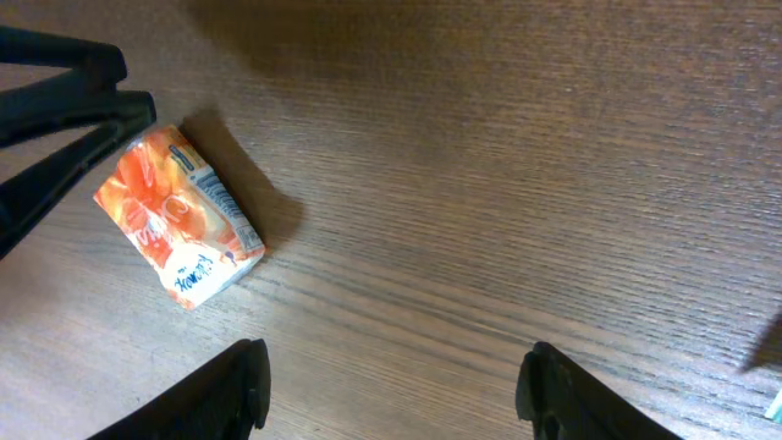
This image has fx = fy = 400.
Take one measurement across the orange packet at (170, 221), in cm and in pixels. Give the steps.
True size ≈ 5.2 cm
Edge pixels: (137, 248), (220, 182)
Size in pixels = √((220 − 137)² + (248 − 182)²) = 106 px
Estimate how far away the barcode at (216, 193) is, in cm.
18.1
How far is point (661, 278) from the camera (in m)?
0.134
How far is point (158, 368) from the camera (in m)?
0.265
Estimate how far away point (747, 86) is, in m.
0.111
